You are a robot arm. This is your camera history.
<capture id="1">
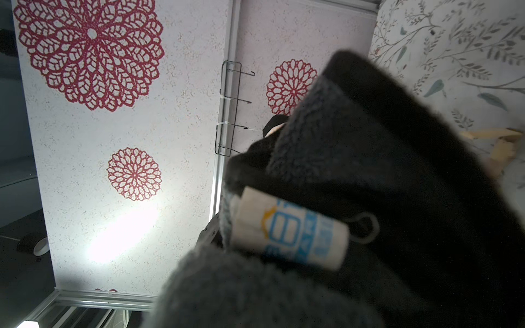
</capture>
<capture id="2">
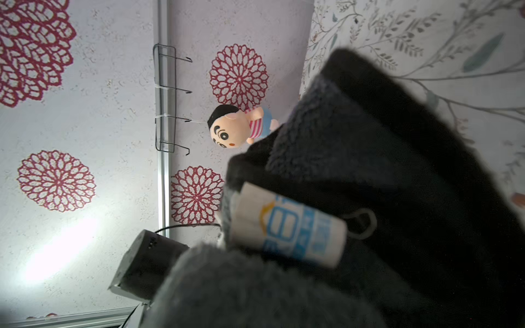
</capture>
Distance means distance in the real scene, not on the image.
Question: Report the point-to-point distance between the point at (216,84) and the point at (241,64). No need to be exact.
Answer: 0.09 m

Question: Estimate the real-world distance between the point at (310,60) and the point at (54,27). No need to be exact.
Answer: 0.59 m

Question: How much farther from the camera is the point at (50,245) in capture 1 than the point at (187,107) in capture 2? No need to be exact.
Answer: 0.13 m

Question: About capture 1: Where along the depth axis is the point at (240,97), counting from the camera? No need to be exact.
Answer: 0.55 m

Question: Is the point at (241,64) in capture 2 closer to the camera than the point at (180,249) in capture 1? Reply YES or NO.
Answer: YES

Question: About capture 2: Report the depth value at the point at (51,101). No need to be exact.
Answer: 0.45 m

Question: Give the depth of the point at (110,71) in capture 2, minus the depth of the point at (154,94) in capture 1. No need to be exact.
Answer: -0.09 m

